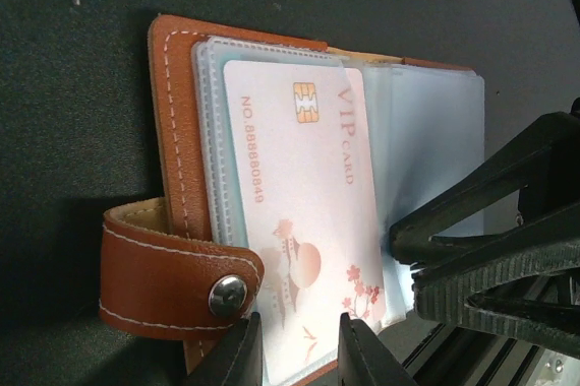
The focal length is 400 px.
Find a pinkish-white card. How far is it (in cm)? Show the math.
Location: (298, 116)
Edges: (291, 64), (327, 354)
Span in pixels = √((327 − 291)² + (354 − 64)²) = 292 px
Actual span ≈ 8.7 cm
Depth = focal length × actual span / span in pixels = 400 × 8.7 / 292 = 11.9 cm
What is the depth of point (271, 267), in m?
0.107
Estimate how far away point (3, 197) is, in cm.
7.7
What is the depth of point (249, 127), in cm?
10.2
